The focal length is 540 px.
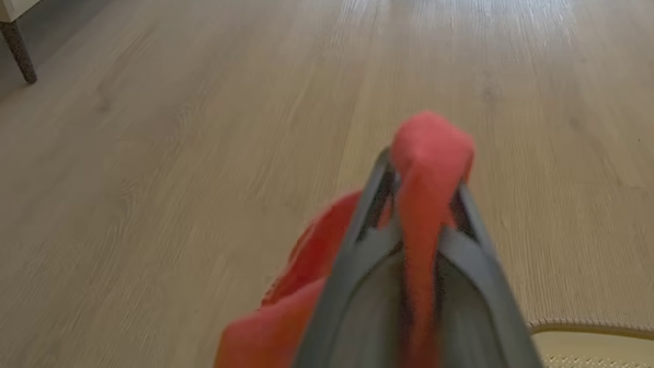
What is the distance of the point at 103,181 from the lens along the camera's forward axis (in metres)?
0.938

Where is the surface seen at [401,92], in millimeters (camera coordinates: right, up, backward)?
(144, 182, -1052)

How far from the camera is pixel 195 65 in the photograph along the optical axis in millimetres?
1149

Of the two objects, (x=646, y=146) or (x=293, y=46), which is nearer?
(x=646, y=146)

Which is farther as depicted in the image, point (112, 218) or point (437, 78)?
point (437, 78)

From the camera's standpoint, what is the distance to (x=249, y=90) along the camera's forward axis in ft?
3.548

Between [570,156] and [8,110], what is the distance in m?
1.020

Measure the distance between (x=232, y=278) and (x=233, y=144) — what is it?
271 mm

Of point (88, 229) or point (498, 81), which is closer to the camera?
point (88, 229)

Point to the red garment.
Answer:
(426, 153)

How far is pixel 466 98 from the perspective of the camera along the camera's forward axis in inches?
40.66

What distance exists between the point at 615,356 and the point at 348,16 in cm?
96.6

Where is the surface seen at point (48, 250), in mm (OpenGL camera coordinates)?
(-381, -85, -849)

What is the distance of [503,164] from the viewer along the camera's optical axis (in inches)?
35.32

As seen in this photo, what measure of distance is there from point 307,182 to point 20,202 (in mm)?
428

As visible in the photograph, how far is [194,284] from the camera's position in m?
0.791

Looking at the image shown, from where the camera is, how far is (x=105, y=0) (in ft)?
4.457

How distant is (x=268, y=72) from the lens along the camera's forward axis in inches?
44.13
